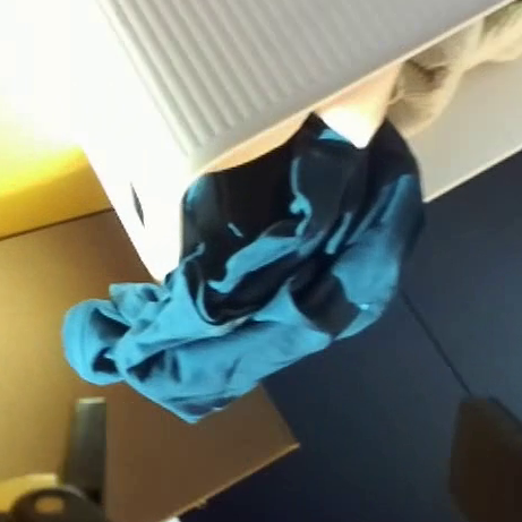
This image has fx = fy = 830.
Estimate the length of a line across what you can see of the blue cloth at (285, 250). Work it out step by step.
Real size ~ 22.3 cm
Edges: (75, 369), (417, 177)
Size in the image = sqrt((417 - 75)**2 + (369 - 177)**2) = 392 px
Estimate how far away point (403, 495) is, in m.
1.285
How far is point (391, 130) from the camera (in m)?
0.419
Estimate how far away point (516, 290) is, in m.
1.154
